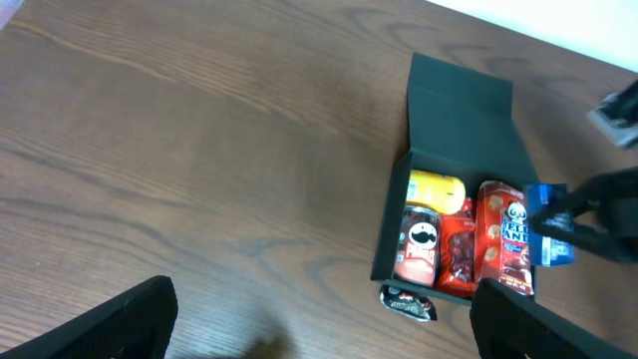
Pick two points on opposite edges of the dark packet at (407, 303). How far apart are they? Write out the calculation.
Actual span ≈ 8.0 cm
Edges: (380, 294), (435, 313)
Span in pixels = √((435 - 380)² + (313 - 294)²) = 58 px
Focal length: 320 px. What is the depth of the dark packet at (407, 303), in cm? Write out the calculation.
Depth = focal length × actual span / span in pixels = 320 × 8.0 / 58 = 44.1 cm
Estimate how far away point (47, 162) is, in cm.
46.9
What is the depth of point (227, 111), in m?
0.527
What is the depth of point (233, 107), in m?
0.530
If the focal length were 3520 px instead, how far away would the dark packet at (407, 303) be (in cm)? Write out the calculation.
Depth = focal length × actual span / span in pixels = 3520 × 8.0 / 58 = 485.5 cm
